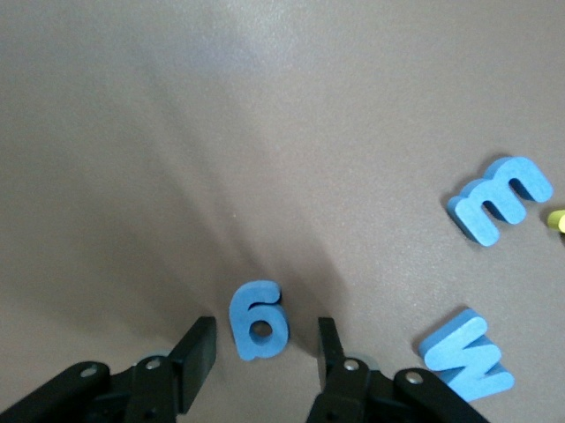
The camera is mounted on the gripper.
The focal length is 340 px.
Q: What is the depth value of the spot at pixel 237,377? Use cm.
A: 15.7 cm
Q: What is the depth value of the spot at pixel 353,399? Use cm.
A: 9.1 cm
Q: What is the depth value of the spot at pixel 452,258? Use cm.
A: 14.9 cm
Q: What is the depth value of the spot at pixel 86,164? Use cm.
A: 14.3 cm
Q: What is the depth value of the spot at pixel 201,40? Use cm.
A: 13.6 cm
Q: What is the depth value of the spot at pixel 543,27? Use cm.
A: 13.6 cm
